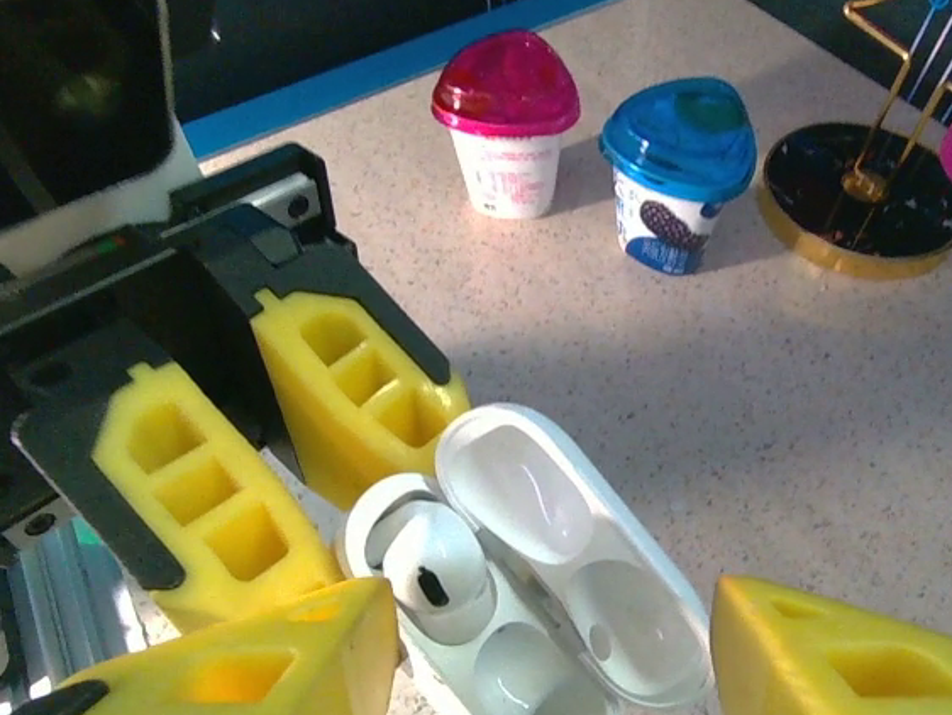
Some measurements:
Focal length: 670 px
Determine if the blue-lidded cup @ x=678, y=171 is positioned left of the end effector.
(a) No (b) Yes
a
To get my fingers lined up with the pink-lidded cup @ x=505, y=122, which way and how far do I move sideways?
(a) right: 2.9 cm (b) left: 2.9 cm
b
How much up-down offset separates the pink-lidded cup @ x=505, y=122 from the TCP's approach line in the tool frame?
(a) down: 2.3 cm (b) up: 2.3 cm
b
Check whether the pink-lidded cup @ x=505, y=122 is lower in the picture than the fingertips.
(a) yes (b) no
b
